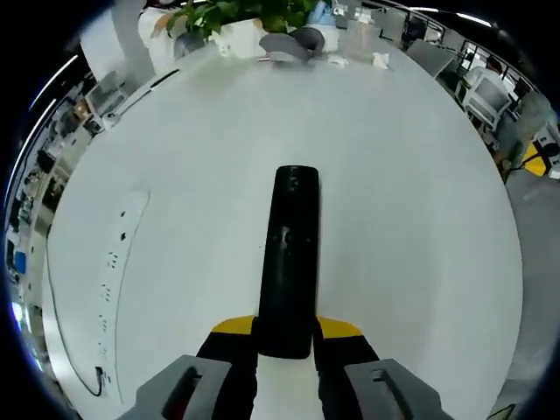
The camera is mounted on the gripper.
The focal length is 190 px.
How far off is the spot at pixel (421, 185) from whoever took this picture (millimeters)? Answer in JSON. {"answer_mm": 163}
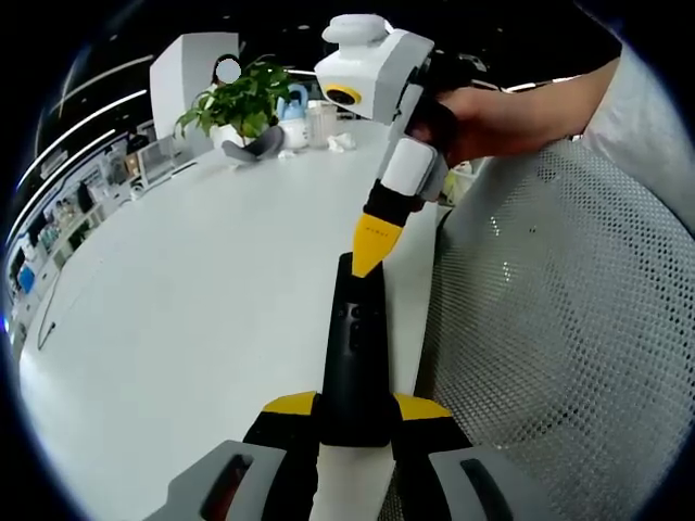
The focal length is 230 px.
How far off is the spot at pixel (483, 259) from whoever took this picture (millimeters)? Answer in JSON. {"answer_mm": 158}
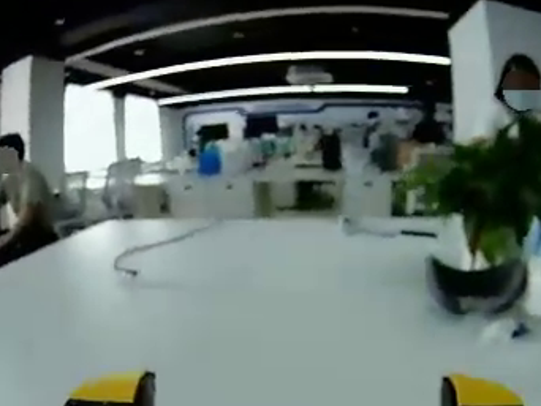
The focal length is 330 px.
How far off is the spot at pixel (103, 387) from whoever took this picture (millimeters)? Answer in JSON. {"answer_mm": 88}
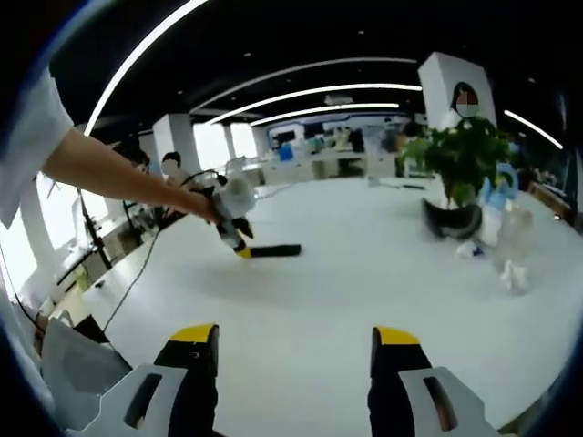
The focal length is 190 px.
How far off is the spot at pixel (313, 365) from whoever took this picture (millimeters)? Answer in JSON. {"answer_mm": 195}
